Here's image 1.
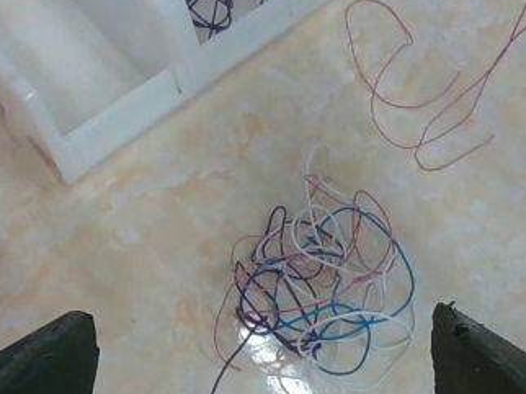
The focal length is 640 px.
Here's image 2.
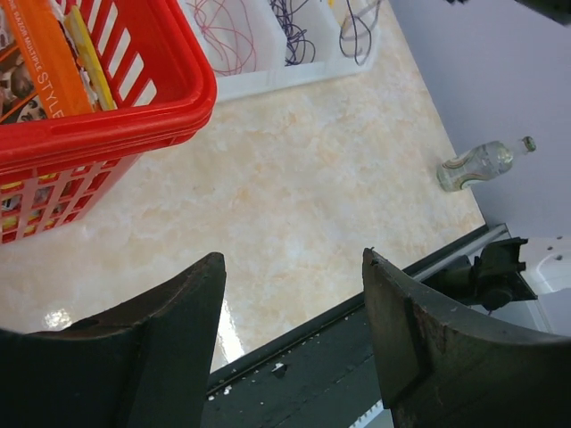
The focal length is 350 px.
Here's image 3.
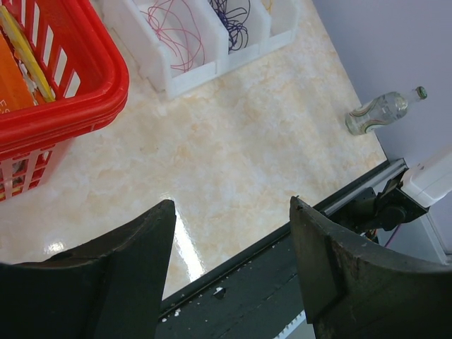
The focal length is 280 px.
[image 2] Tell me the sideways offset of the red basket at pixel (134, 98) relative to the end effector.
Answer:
9.1 cm to the left
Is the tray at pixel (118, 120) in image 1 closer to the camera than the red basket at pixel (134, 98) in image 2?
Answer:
No
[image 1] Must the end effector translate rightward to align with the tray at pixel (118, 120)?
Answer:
No
